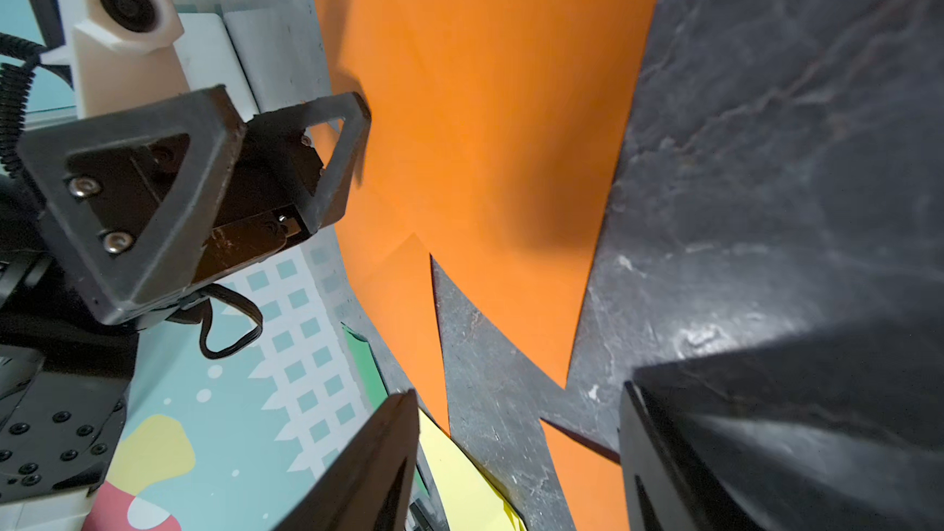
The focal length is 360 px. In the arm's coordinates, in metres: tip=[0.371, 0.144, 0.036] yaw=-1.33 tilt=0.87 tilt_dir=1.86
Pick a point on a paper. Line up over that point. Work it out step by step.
Paper: at (486, 506)
Going straight down, the gripper lands at: (582, 366)
Error right in the picture ≈ -0.059 m
Error up in the picture ≈ -0.179 m
Picture right, in the arm's axes = (cos(yaw), sin(yaw)) = (cos(-1.33), sin(-1.33)) = (0.238, -0.971)
Picture up, in the arm's axes = (-sin(yaw), cos(yaw)) = (0.971, 0.238)
Move = error right × picture right + error up × picture up = -0.059 × (0.238, -0.971) + (-0.179) × (0.971, 0.238) = (-0.188, 0.015) m
Target = tip + move = (0.371, 0.144) + (-0.188, 0.015) = (0.183, 0.159) m
Length of the move = √((-0.188)² + 0.015²) = 0.189 m
Lined up to begin with (within 0.02 m)? 0.189 ≥ 0.02, so no
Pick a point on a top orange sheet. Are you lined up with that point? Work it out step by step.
Top orange sheet: at (486, 4)
Going straight down, the gripper lands at: (582, 366)
Error right in the picture ≈ -0.038 m
Error up in the picture ≈ 0.090 m
Picture right, in the arm's axes = (cos(yaw), sin(yaw)) = (cos(-1.33), sin(-1.33)) = (0.238, -0.971)
Picture up, in the arm's axes = (-sin(yaw), cos(yaw)) = (0.971, 0.238)
Move = error right × picture right + error up × picture up = -0.038 × (0.238, -0.971) + 0.090 × (0.971, 0.238) = (0.078, 0.058) m
Target = tip + move = (0.371, 0.144) + (0.078, 0.058) = (0.449, 0.202) m
Length of the move = √(0.078² + 0.058²) = 0.097 m
Lined up (within 0.02 m)? 0.097 ≥ 0.02, so no
